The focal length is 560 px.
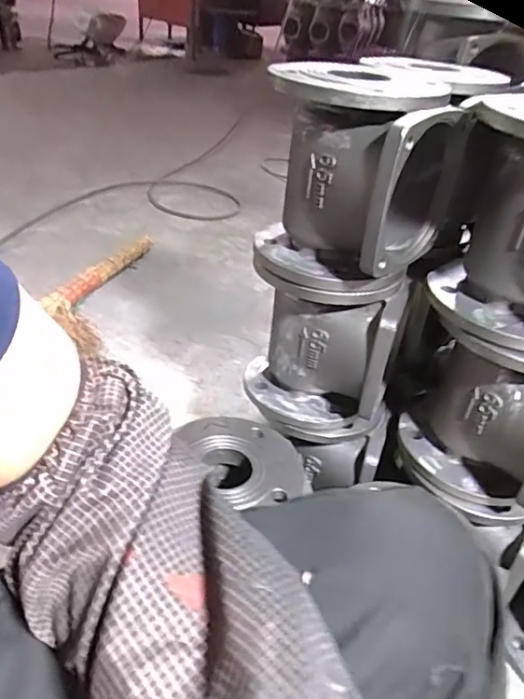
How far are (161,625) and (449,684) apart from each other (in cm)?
14.1

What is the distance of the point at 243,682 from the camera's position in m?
0.172

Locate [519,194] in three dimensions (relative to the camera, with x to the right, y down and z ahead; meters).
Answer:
(0.233, -0.141, 0.508)

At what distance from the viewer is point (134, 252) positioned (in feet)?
4.700

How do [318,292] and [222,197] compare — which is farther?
[222,197]

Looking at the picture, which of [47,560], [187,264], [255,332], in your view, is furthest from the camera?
[187,264]

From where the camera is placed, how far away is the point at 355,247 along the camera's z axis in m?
0.565

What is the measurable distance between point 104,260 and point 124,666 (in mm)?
1253

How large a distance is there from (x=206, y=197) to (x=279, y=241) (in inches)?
48.08

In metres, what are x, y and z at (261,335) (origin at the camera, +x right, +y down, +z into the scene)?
(-0.001, -0.031, 1.217)

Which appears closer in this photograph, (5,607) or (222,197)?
(5,607)

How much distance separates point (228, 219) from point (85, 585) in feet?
5.033

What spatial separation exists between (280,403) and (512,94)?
422 millimetres

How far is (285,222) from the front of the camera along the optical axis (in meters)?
0.625

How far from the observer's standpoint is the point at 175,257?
4.858ft

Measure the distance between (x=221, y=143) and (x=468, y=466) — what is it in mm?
1948

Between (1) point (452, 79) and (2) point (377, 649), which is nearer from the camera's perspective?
(2) point (377, 649)

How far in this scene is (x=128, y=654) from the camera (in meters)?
0.197

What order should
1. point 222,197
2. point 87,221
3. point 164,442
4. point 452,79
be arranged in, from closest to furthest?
point 164,442
point 452,79
point 87,221
point 222,197

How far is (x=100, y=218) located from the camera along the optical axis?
5.336 feet

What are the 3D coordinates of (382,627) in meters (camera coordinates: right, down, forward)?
(0.053, 0.123, 0.247)

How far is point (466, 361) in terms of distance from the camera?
24.44 inches

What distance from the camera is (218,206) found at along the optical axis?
5.870ft
